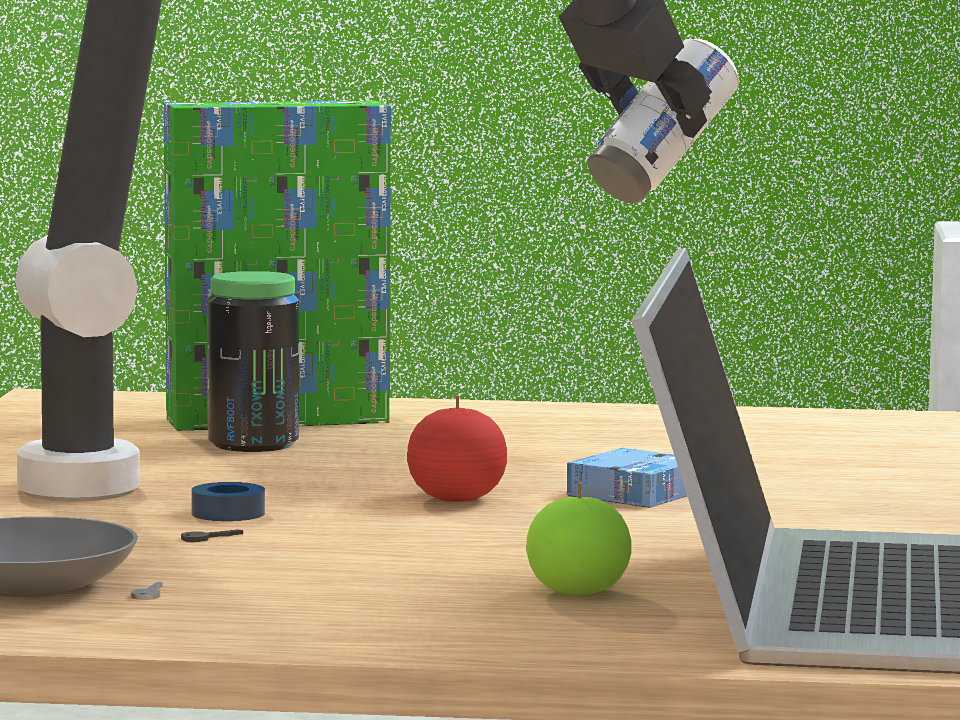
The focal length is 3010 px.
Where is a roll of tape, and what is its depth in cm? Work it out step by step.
Location: (228, 501)
Opposite edges: (191, 501), (264, 501)
Size in the image = 264 - 191 = 73 px
Real size ≈ 5.5 cm
Distance = focal length · real size / size in the image = 3010 · 5.5 / 73 = 226.8 cm
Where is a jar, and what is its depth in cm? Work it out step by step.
Location: (253, 361)
Opposite edges: (253, 271), (253, 451)
Size in the image = 451 - 271 = 180 px
Real size ≈ 15.1 cm
Distance = focal length · real size / size in the image = 3010 · 15.1 / 180 = 252.5 cm
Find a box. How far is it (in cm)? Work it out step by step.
Location: (290, 221)
Opposite edges: (165, 266), (389, 266)
Size in the image = 389 - 165 = 224 px
Real size ≈ 19.6 cm
Distance = focal length · real size / size in the image = 3010 · 19.6 / 224 = 263.4 cm
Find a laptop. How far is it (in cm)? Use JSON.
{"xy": [787, 570], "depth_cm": 205.4}
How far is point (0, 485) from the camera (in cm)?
237.9
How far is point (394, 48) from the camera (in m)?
5.493
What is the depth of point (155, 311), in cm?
539.8
